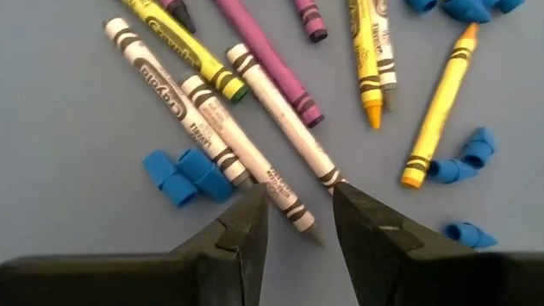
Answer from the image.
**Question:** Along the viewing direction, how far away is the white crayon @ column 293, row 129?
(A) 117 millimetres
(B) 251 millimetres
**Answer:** A

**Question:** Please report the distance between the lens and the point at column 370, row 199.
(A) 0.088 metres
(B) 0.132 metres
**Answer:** A

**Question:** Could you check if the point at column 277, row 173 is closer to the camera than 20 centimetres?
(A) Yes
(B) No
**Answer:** A

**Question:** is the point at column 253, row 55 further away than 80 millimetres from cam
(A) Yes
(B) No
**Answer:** A

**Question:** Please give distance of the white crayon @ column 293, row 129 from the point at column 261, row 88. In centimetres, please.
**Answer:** 2.2 centimetres

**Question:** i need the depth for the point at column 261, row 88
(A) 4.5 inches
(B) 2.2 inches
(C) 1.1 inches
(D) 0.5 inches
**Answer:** A

